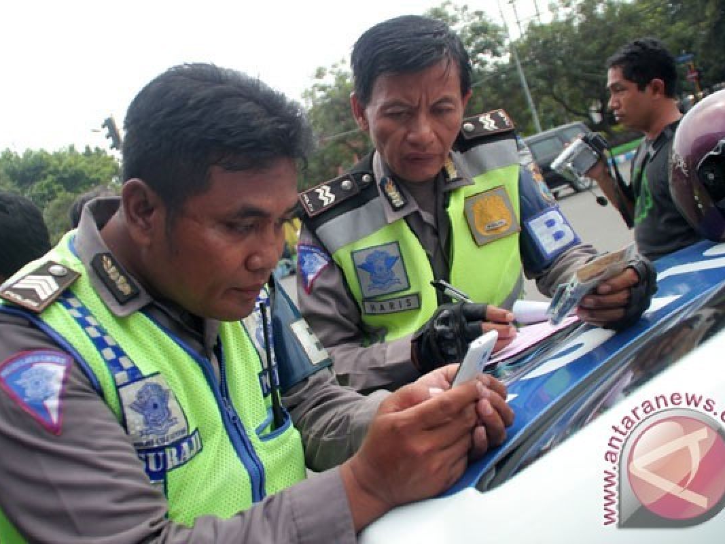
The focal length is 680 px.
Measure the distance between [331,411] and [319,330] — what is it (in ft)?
1.65

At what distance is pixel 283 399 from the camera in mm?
1587

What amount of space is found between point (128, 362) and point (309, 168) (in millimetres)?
659

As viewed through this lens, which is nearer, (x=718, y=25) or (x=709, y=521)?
(x=709, y=521)

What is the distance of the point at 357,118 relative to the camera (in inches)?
88.5

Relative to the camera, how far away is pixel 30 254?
281cm

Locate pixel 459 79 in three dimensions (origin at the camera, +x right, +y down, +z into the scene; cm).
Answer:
(30, -59, 207)

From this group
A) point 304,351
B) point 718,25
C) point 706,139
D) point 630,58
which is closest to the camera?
point 304,351

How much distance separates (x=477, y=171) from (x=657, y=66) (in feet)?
7.43

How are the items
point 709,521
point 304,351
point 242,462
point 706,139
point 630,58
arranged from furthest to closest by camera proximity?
point 630,58 → point 706,139 → point 304,351 → point 242,462 → point 709,521

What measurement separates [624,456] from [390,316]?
1.04 meters

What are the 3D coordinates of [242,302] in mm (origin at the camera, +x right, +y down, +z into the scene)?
(-229, 59, 1284)

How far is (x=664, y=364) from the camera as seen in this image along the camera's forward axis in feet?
3.82

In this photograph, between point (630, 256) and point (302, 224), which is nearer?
point (630, 256)

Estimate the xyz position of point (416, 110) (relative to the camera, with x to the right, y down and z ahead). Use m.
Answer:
(0.16, -0.47, 1.99)

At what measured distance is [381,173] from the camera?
84.2 inches

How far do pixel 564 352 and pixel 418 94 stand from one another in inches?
35.3

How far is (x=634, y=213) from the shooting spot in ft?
12.9

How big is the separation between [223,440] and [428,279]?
0.93 meters

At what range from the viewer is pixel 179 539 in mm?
1002

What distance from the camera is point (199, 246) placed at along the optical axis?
121cm

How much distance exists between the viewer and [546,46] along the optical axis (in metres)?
28.7
